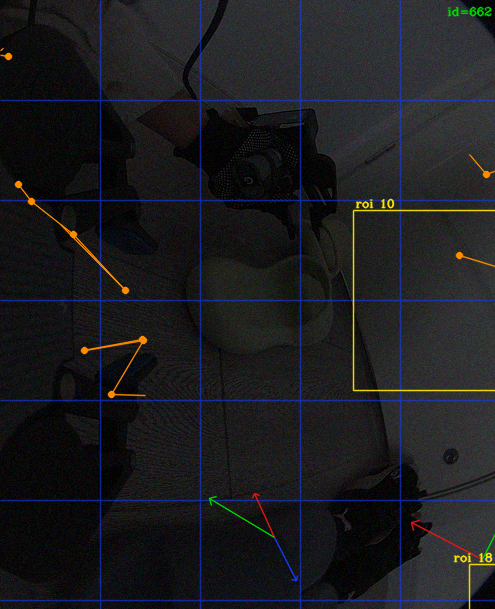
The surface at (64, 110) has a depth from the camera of 4.5cm.
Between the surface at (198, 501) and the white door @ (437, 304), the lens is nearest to the surface at (198, 501).
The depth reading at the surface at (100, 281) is 20.3cm.
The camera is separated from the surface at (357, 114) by 61.2cm.
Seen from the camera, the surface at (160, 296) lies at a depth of 24.4cm.
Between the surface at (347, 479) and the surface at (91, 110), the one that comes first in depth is the surface at (91, 110).
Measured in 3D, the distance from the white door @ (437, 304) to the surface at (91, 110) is 61.1cm.
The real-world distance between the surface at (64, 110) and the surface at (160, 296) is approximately 20.2cm.
